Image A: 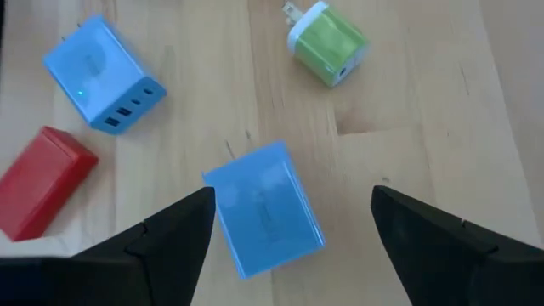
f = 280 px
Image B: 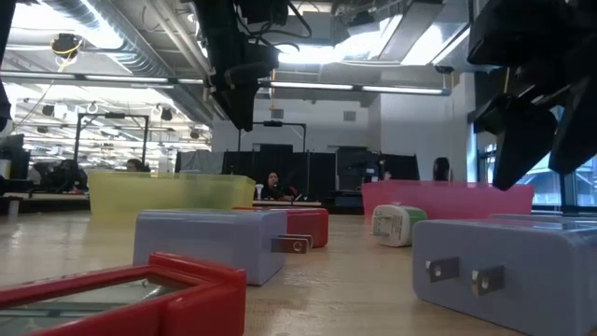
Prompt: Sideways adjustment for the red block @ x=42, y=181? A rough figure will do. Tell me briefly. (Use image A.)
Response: Maybe 15 cm left.

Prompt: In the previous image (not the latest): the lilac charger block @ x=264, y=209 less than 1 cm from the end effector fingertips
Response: No

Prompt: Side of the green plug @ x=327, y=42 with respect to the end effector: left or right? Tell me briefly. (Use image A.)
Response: Going by the photo, right.

